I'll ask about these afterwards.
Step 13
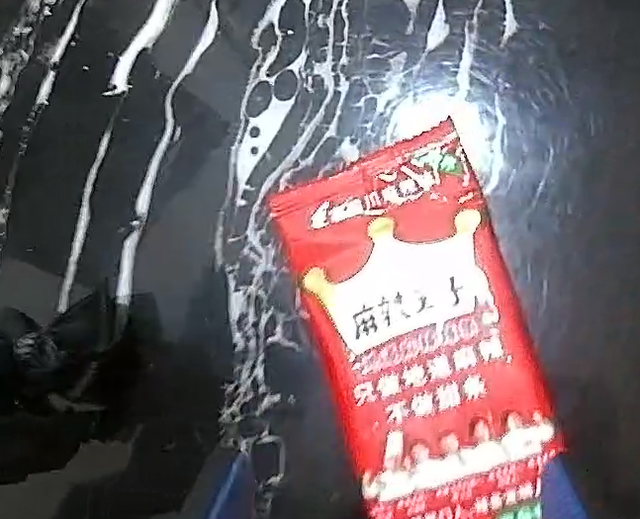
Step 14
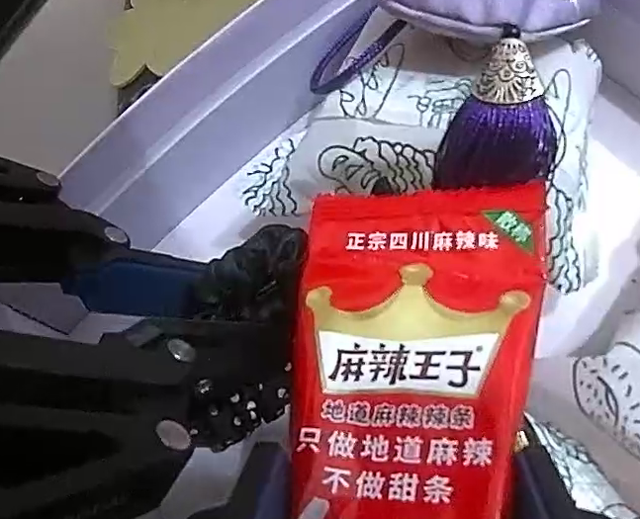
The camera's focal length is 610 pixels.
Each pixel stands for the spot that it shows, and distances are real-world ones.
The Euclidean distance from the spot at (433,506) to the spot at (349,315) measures 4.3 cm.
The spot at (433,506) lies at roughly 10.3 cm from the camera.
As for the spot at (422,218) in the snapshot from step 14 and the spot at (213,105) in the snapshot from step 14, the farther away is the spot at (213,105) in the snapshot from step 14.
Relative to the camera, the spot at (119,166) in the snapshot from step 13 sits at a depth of 23.3 cm.
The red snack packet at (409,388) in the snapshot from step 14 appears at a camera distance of 11.5 cm.
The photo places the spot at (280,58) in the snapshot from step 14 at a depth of 21.1 cm.
